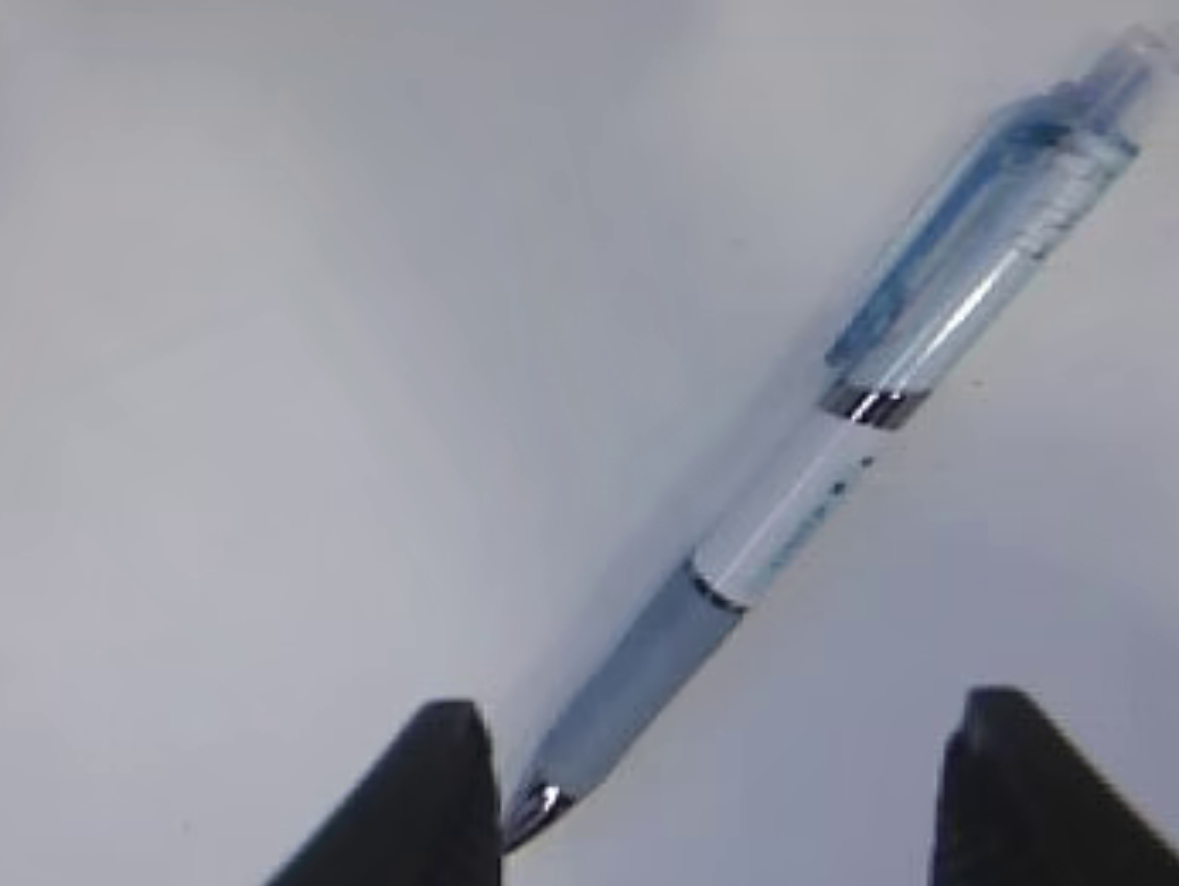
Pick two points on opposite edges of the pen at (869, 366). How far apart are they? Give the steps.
True span ≈ 13.9 cm
Opposite edges: (532, 762), (1156, 31)
Span in the image = sqrt((1156 - 532)^2 + (762 - 31)^2) = 961 px
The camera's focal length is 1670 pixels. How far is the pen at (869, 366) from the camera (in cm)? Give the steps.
Distance = focal length * true span / span in the image = 1670 * 13.9 / 961 = 24.2 cm
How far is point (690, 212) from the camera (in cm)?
23.3
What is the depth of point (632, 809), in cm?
26.3
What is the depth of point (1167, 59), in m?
0.223
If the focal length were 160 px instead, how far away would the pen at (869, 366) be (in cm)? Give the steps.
Distance = focal length * true span / span in the image = 160 * 13.9 / 961 = 2.3 cm
